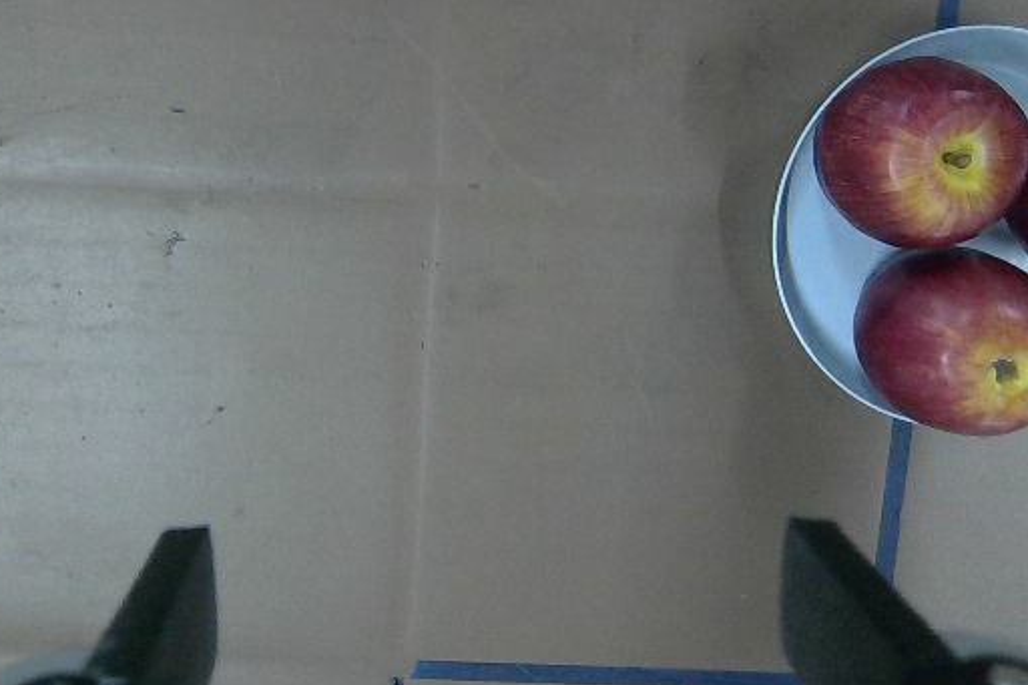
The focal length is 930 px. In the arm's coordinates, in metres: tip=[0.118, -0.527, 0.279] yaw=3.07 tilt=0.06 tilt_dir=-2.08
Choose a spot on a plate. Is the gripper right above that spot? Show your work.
Plate: pixel (824, 258)
Spot straight below the gripper: (440, 305)
Offset right in the picture ≈ 0.176 m
Offset up in the picture ≈ 0.019 m
Picture right, in the arm's axes = (cos(yaw), sin(yaw)) = (cos(3.07), sin(3.07)) = (-0.997, 0.072)
Picture up, in the arm's axes = (-sin(yaw), cos(yaw)) = (-0.072, -0.997)
Move = offset right · picture right + offset up · picture up = 0.176 · (-0.997, 0.072) + 0.019 · (-0.072, -0.997) = (-0.177, -0.006) m
Target = tip + move = (0.118, -0.527) + (-0.177, -0.006) = (-0.059, -0.533) m
Distance to move = √((-0.177)² + (-0.006)²) = 0.177 m
Lined up (within 0.02 m)? 0.177 ≥ 0.02, so no
